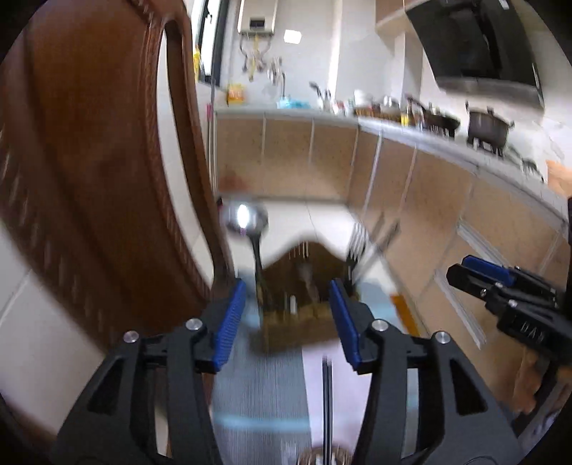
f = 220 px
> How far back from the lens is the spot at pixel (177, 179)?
approximately 0.955 m
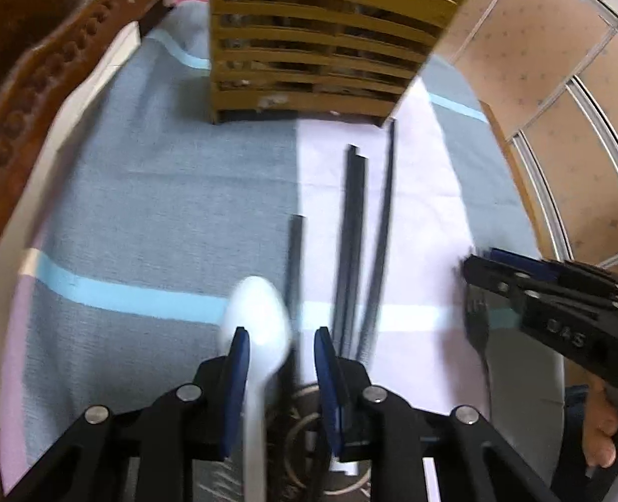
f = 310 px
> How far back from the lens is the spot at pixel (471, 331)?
approximately 0.180 m
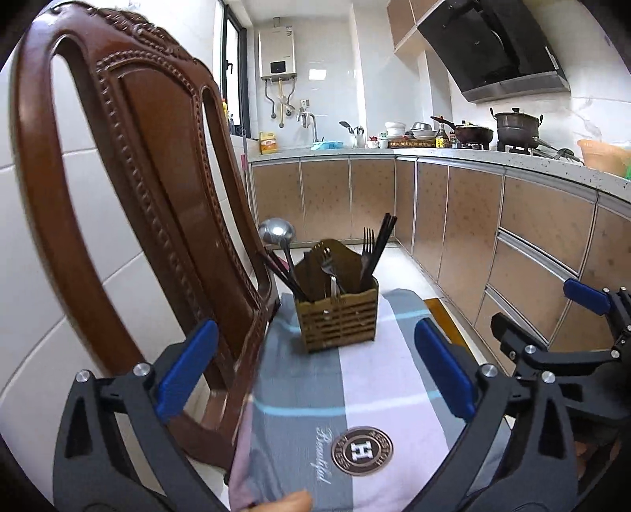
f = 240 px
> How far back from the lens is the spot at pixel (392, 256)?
approximately 1.778 m
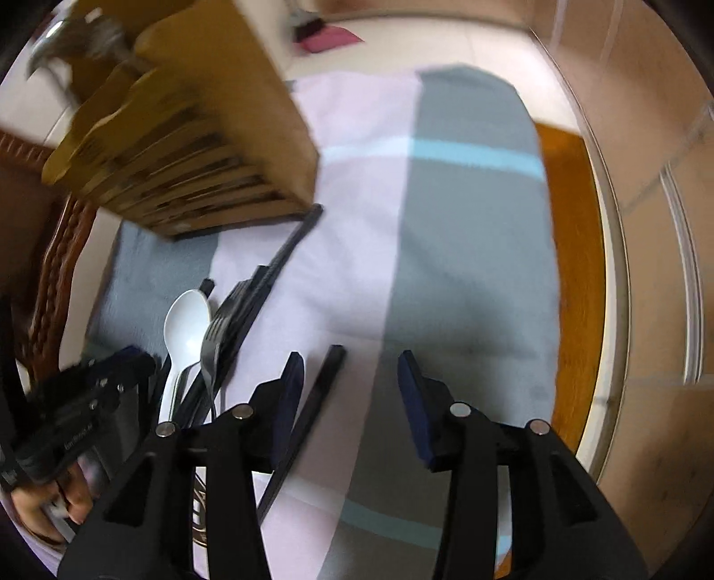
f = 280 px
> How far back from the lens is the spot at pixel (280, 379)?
approximately 0.096 m
